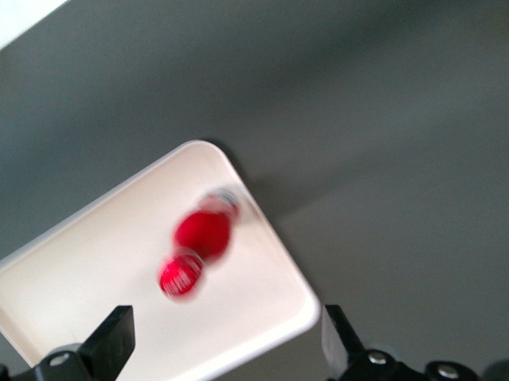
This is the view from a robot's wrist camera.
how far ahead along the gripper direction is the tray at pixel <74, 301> 9.8 in.
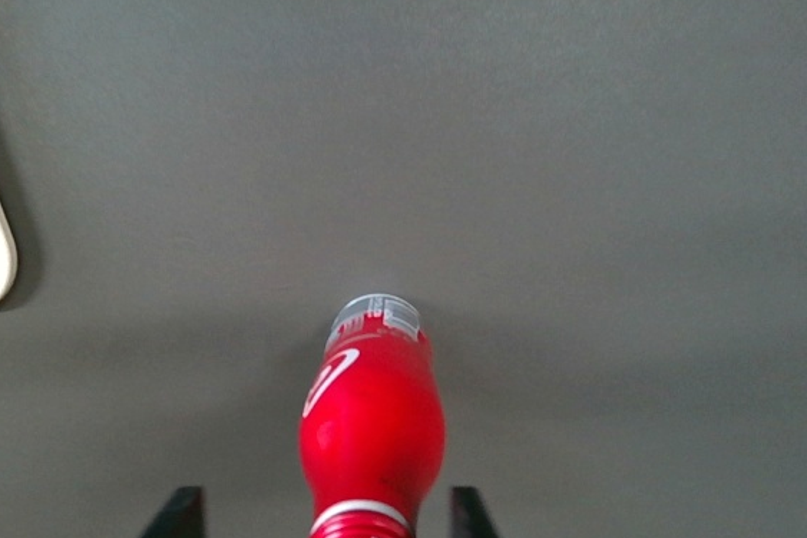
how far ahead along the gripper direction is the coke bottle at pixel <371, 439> 0.2 in.
